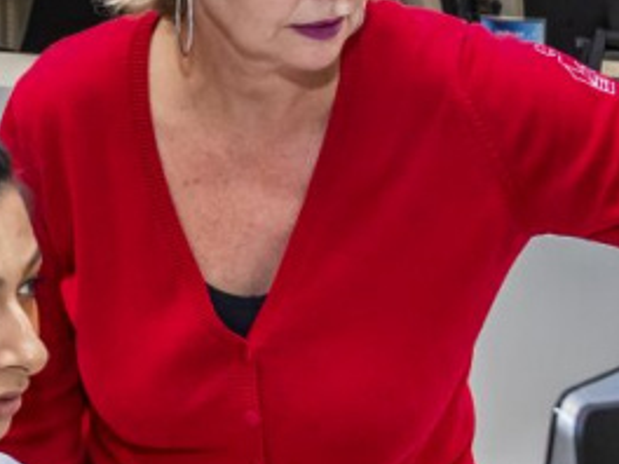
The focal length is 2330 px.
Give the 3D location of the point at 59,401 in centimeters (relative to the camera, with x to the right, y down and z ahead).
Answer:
(-19, 13, 177)

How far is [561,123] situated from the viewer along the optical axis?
5.35ft

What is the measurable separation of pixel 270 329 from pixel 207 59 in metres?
0.21

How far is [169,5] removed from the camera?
1.70 m

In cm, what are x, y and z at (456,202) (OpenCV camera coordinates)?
(10, -2, 165)

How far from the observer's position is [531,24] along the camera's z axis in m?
4.55

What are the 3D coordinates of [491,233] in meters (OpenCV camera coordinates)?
(0.13, 0.00, 1.67)

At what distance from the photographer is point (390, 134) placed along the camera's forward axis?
1.64 metres

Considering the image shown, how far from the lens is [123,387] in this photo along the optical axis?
1.68 meters

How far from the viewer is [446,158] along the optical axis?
5.41 feet

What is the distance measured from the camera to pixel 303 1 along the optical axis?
1562mm

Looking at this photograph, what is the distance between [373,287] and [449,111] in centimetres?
13

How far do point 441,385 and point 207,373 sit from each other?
6.8 inches

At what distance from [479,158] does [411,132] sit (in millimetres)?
51

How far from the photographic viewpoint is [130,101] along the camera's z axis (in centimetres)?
171

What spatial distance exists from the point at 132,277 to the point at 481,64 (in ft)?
0.96

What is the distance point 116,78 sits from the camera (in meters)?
1.72

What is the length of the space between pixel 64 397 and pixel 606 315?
2.62 meters
